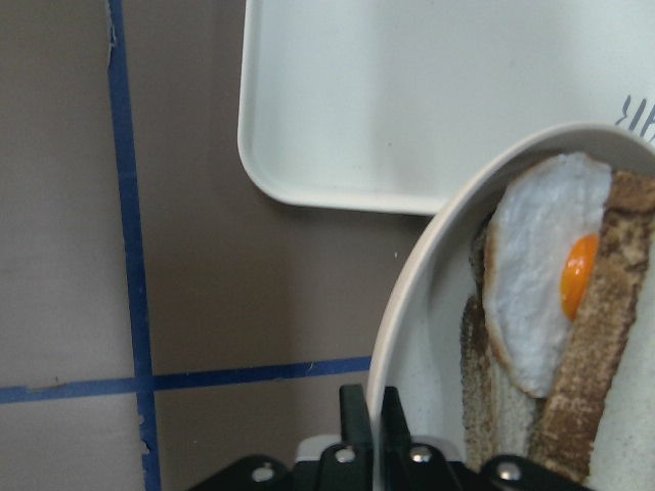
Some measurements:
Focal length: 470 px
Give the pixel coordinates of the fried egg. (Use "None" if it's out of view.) (538, 287)
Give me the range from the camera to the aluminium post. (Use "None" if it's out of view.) None
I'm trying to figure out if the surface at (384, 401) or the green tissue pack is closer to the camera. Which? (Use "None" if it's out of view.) None
